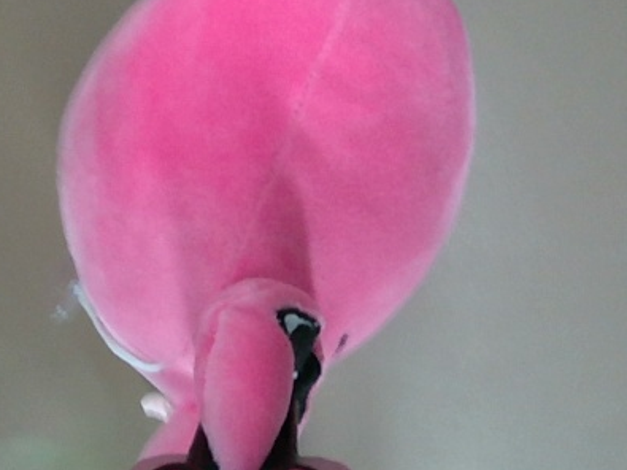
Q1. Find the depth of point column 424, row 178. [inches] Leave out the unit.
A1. 7.0

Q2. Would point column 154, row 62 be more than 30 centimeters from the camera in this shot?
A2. no

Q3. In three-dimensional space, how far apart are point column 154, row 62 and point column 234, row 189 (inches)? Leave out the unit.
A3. 1.7

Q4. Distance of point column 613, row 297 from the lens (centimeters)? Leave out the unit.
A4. 54.8

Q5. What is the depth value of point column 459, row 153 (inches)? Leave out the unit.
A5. 7.3

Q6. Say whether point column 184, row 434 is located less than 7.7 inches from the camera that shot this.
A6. yes

